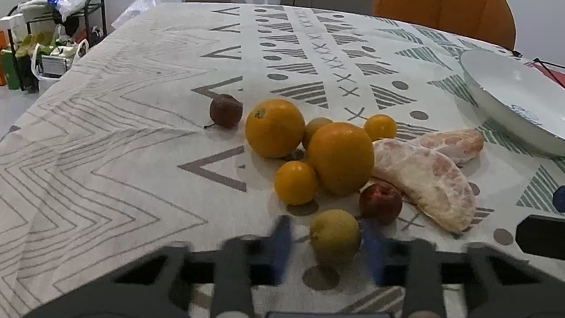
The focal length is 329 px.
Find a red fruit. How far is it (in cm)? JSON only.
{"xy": [381, 203], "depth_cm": 17.7}
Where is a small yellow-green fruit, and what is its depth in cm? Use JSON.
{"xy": [336, 235], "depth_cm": 15.0}
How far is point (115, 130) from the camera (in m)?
0.20
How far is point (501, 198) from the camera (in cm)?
22.1
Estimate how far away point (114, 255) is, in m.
0.13
